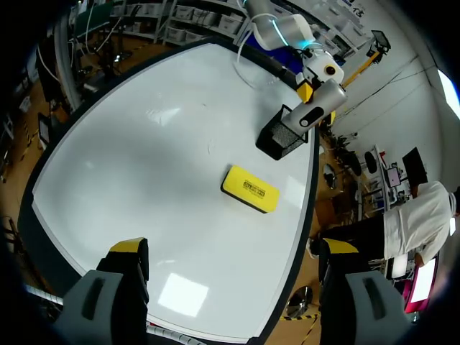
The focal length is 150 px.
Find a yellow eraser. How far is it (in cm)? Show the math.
Location: (251, 188)
Opposite edges: (244, 203), (258, 178)
Size in the image = sqrt((258 - 244)^2 + (203 - 178)^2) = 29 px
Actual size ≈ 5.4 cm
Distance = focal length * actual size / size in the image = 150 * 5.4 / 29 = 27.9 cm
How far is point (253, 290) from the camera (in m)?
0.226
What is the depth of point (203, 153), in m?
0.289
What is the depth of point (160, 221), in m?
0.215
